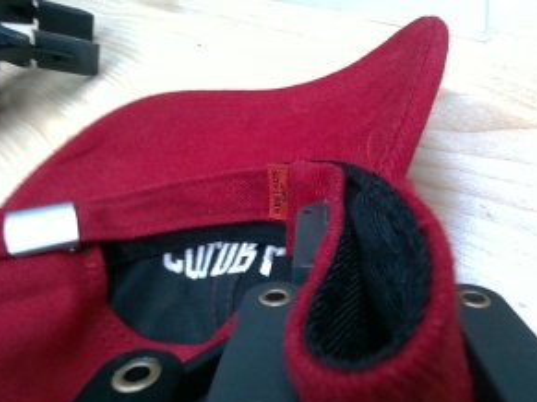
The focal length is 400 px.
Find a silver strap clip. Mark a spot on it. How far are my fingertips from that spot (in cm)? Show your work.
Where the fingertips would meet: at (350, 244), depth: about 11.2 cm
Silver strap clip: at (41, 227), depth: about 16.6 cm
Forward = object depth - fingertip depth = 16.6 - 11.2 = 5.4 cm
Right of the fingertips: about -12.4 cm
Down from the fingertips: about -0.4 cm
Distance = sqrt(forward^2 + right^2 + down^2) = sqrt(5.4^2 + (-12.4)^2 + (-0.4)^2) = 13.5 cm
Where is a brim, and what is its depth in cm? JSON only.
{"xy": [390, 83], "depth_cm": 17.5}
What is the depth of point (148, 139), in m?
0.225
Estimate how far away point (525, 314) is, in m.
0.122
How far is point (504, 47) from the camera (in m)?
0.192
